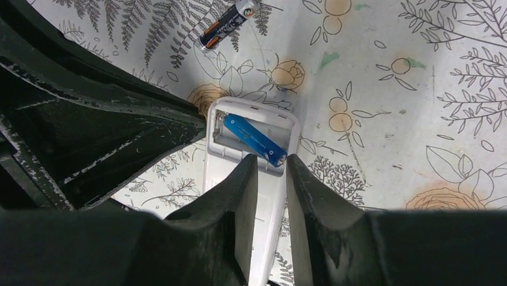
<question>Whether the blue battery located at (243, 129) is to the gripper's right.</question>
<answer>No.</answer>
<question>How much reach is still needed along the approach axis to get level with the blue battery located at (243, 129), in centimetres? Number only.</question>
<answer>2.2</answer>
